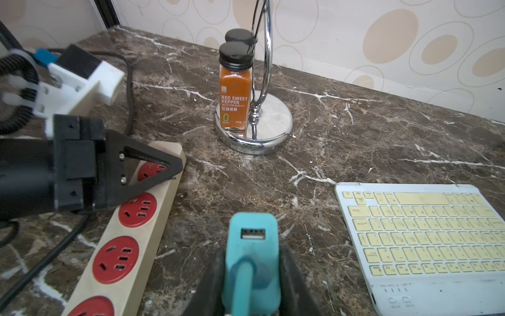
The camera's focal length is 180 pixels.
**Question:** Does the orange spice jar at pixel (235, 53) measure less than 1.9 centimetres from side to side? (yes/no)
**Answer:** no

